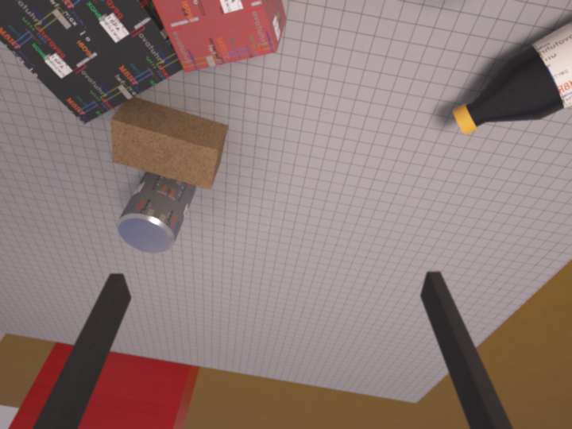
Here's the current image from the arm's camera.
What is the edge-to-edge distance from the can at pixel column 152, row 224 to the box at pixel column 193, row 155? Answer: 0.8 in
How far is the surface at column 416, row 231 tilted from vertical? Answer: 90 deg
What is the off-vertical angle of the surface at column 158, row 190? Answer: 0 deg
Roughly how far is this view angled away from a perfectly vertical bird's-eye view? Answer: 46 deg
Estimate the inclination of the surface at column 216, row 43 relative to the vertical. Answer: 90 deg
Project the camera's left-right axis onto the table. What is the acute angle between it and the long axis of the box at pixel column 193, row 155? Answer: 16 deg
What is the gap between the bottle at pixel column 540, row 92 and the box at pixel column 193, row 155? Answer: 10.2 in
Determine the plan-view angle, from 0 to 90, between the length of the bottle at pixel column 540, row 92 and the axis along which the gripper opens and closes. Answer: 40 deg
